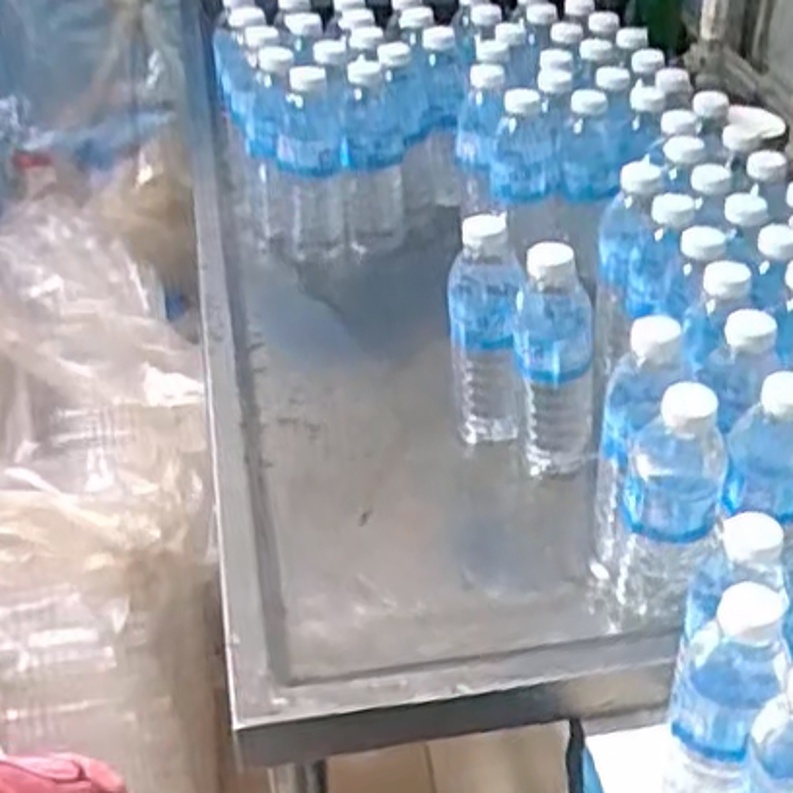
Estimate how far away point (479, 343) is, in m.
0.88
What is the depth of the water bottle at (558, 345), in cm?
86.3
